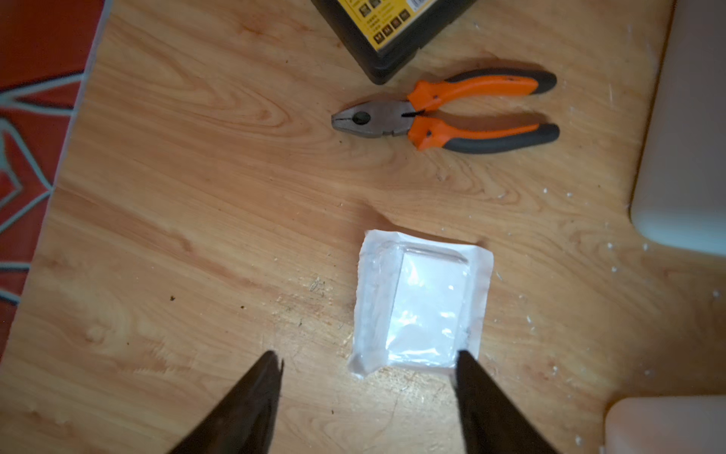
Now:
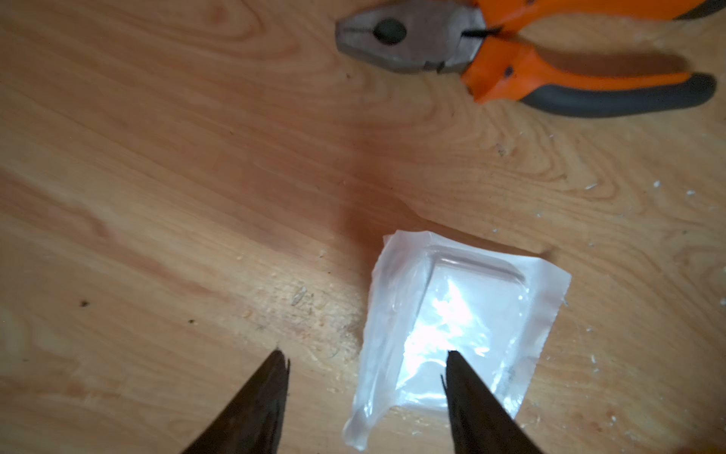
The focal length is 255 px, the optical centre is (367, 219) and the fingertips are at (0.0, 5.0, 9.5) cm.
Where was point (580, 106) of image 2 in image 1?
[480, 147]
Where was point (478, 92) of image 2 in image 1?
[417, 145]
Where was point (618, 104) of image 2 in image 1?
[500, 145]
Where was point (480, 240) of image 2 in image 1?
[433, 236]
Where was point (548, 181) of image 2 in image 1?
[473, 194]
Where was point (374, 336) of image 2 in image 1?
[364, 301]
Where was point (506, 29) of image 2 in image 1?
[426, 110]
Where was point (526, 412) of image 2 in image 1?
[487, 366]
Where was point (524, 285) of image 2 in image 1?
[466, 264]
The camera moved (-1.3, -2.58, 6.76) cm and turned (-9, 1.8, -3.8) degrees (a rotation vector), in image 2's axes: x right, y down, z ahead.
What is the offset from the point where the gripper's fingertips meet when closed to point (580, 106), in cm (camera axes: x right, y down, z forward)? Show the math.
In image 1: (480, 147)
Lens distortion: small
Corrected for the turn = (480, 147) rotated by (9, -1.8, 3.8) degrees = (483, 111)
Shift in x = 483 - 580 = -97 px
Pixels from centre = 483 - 367 = 116 px
Depth = (focal length · move right - pixels from centre · move ahead) / shift = (255 · (-1.3) - 116 · 6.76) / (-97) = (-331.5 - 784.16) / (-97) = -1115.66 / (-97) = 11.5 cm
Right of the camera ≈ 9.7 cm
Down from the camera ≈ -4.8 cm
From the fingertips = (right, down, depth) - fingertips = (9.7, -4.8, 11.5) - (0.0, 5.0, 9.5) = (9.7, -9.8, 2.0) cm
Is that point where the fingertips would close? no
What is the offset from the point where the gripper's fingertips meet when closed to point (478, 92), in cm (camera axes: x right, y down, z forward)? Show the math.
In image 1: (417, 145)
Lens distortion: small
Corrected for the turn = (417, 145) rotated by (9, -1.8, 3.8) degrees = (418, 103)
Shift in x = 418 - 478 = -60 px
Pixels from centre = 418 - 367 = 51 px
Depth = (focal length · move right - pixels from centre · move ahead) / shift = (255 · (-1.3) - 51 · 6.76) / (-60) = (-331.5 - 344.76) / (-60) = -676.26 / (-60) = 11.3 cm
Right of the camera ≈ 4.9 cm
Down from the camera ≈ -5.3 cm
From the fingertips = (right, down, depth) - fingertips = (4.9, -5.3, 11.3) - (0.0, 5.0, 9.5) = (4.9, -10.3, 1.8) cm
Is that point where the fingertips would close? no
